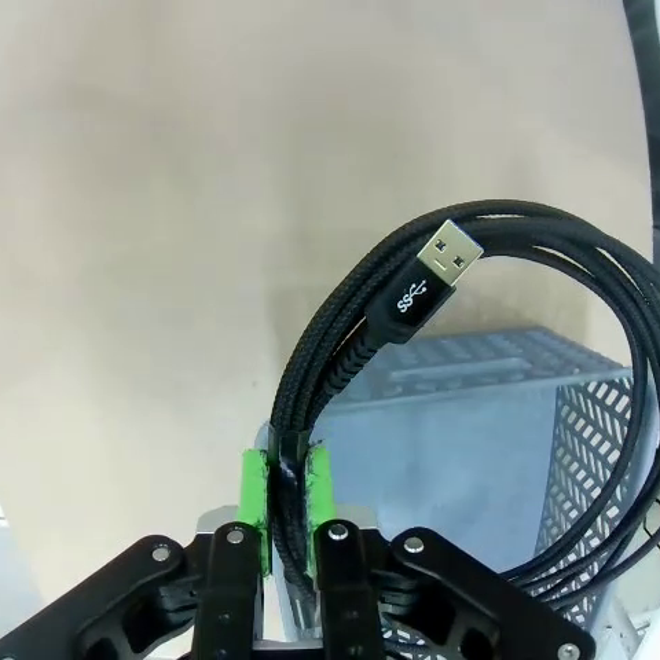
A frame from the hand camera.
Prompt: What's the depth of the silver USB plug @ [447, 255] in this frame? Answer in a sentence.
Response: The camera is 110 mm from the silver USB plug @ [447, 255].

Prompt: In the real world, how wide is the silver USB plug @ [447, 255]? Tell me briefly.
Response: 11 mm, roughly.

